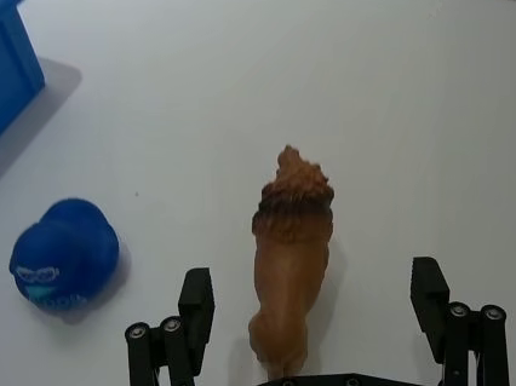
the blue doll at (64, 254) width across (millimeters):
46
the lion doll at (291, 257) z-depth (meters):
0.182
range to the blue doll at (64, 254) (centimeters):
19.3
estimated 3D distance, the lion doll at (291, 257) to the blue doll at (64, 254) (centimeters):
9.3
